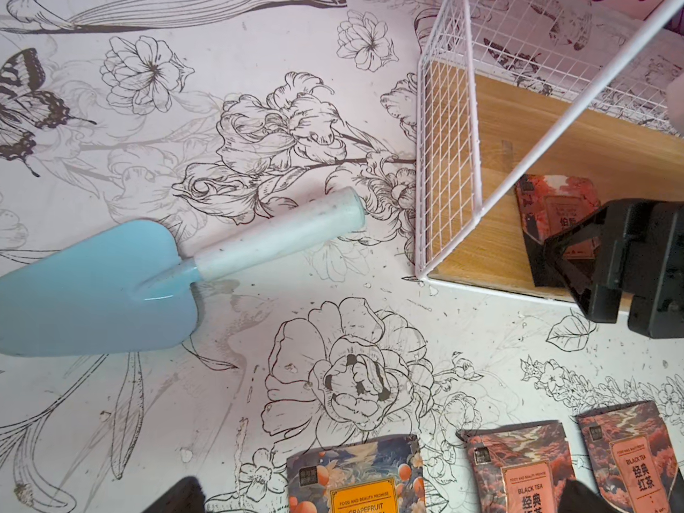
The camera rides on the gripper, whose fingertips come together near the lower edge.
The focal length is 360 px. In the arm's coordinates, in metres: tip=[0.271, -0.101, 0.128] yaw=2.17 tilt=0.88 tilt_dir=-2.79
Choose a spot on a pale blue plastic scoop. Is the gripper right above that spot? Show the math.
Pale blue plastic scoop: pixel (104, 297)
Where the gripper would land: (323, 473)
Offset right in the image ≈ -0.122 m
Offset up in the image ≈ 0.082 m
Image right, in the arm's axes = (cos(yaw), sin(yaw)) = (cos(2.17), sin(2.17)) = (-0.564, 0.826)
Image up, in the arm's axes = (-sin(yaw), cos(yaw)) = (-0.826, -0.564)
Move = offset right × image right + offset up × image up = -0.122 × (-0.564, 0.826) + 0.082 × (-0.826, -0.564) = (0.001, -0.147) m
Target = tip + move = (0.271, -0.101) + (0.001, -0.147) = (0.272, -0.248) m
Length of the move = √(0.001² + (-0.147)²) = 0.147 m
Lined up (within 0.02 m)? 0.147 ≥ 0.02, so no
